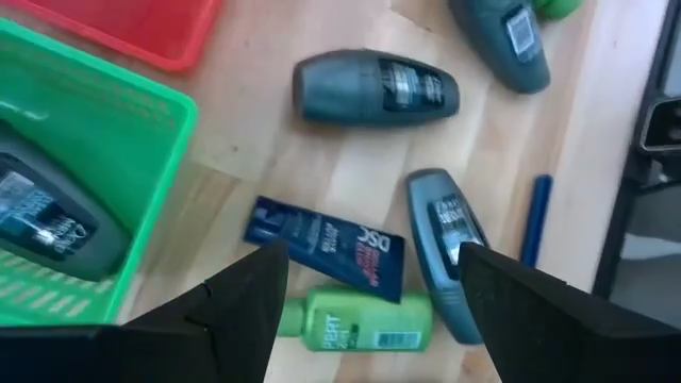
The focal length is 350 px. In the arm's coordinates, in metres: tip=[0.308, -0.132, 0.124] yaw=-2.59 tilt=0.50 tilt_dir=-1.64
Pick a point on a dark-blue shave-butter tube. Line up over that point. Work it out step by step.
Dark-blue shave-butter tube: pixel (351, 251)
Going straight down, the gripper lands at: (311, 236)
Gap right in the image ≈ 0.025 m
Gap up in the image ≈ -0.009 m
Image right, in the arm's axes = (cos(yaw), sin(yaw)) = (cos(-2.59), sin(-2.59)) = (-0.852, -0.524)
Image up, in the arm's axes = (-sin(yaw), cos(yaw)) = (0.524, -0.852)
Move = gap right · image right + gap up · image up = 0.025 · (-0.852, -0.524) + (-0.009) · (0.524, -0.852) = (-0.026, -0.005) m
New position = tip + move = (0.308, -0.132) + (-0.026, -0.005) = (0.282, -0.137) m
Length of the move = √((-0.026)² + (-0.005)²) = 0.026 m
Lined up before the move (within 0.02 m)? 0.026 ≥ 0.02, so no
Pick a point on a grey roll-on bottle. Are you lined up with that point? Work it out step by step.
Grey roll-on bottle: pixel (360, 86)
Going straight down, the gripper lands at: (311, 236)
Gap right in the image ≈ 0.021 m
Gap up in the image ≈ 0.082 m
Image right, in the arm's axes = (cos(yaw), sin(yaw)) = (cos(-2.59), sin(-2.59)) = (-0.852, -0.524)
Image up, in the arm's axes = (-sin(yaw), cos(yaw)) = (0.524, -0.852)
Move = gap right · image right + gap up · image up = 0.021 · (-0.852, -0.524) + 0.082 · (0.524, -0.852) = (0.025, -0.081) m
New position = tip + move = (0.308, -0.132) + (0.025, -0.081) = (0.333, -0.213) m
Length of the move = √(0.025² + (-0.081)²) = 0.085 m
Lined up (within 0.02 m)? 0.085 ≥ 0.02, so no
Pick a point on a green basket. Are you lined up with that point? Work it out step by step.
Green basket: pixel (110, 122)
Going straight down, the gripper lands at: (311, 236)
Gap right in the image ≈ -0.111 m
Gap up in the image ≈ 0.066 m
Image right, in the arm's axes = (cos(yaw), sin(yaw)) = (cos(-2.59), sin(-2.59)) = (-0.852, -0.524)
Image up, in the arm's axes = (-sin(yaw), cos(yaw)) = (0.524, -0.852)
Move = gap right · image right + gap up · image up = -0.111 · (-0.852, -0.524) + 0.066 · (0.524, -0.852) = (0.129, 0.002) m
New position = tip + move = (0.308, -0.132) + (0.129, 0.002) = (0.437, -0.130) m
Length of the move = √(0.129² + 0.002²) = 0.129 m
Lined up (within 0.02 m)? 0.129 ≥ 0.02, so no
